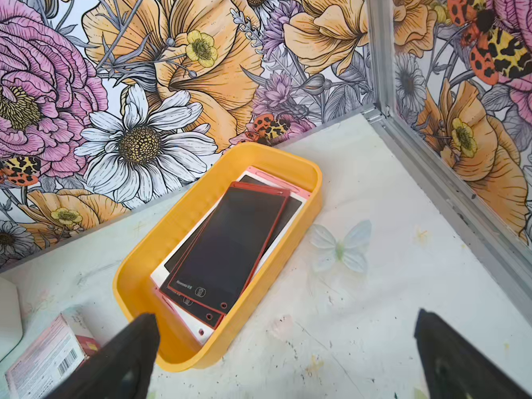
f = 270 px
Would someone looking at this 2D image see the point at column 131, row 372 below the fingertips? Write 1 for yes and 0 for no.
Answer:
1.
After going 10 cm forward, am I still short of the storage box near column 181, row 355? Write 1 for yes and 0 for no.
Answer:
1
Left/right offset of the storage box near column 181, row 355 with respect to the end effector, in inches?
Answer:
Lining my fingers up with the storage box near column 181, row 355 takes a sideways move of 5.7 in to the left.
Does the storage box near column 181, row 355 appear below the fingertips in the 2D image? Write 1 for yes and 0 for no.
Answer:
1.
